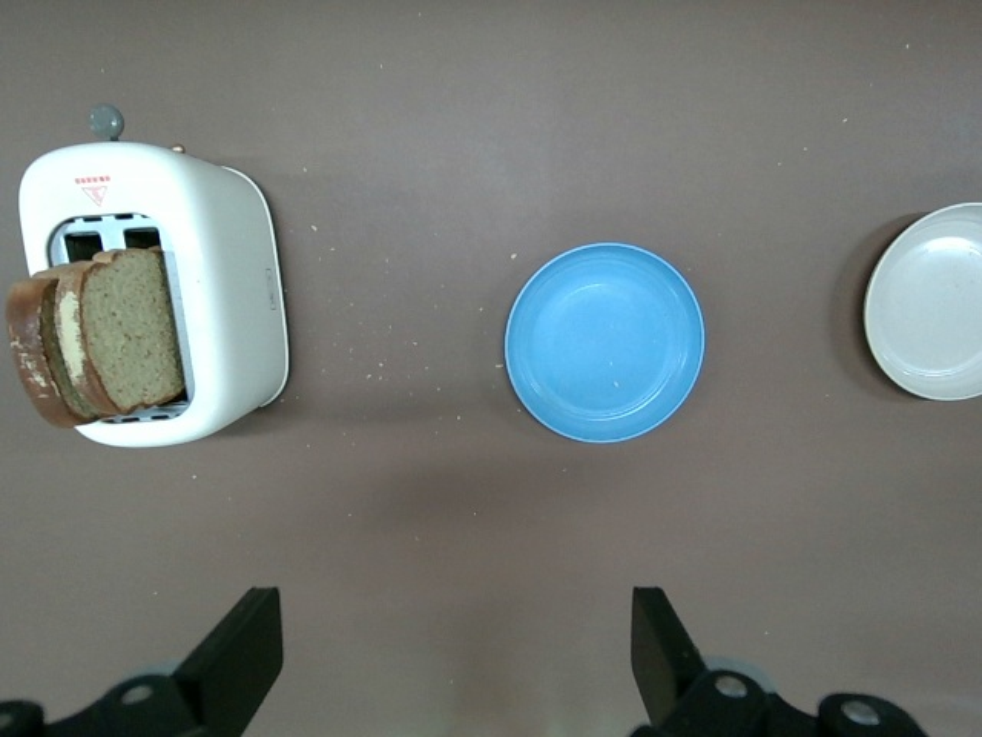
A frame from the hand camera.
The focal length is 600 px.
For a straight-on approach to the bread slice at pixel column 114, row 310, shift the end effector 24.1 cm to the left and 8.4 cm up.
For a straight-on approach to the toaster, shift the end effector 26.6 cm to the left and 16.6 cm up.
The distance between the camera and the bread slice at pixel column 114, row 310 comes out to 38.7 cm.
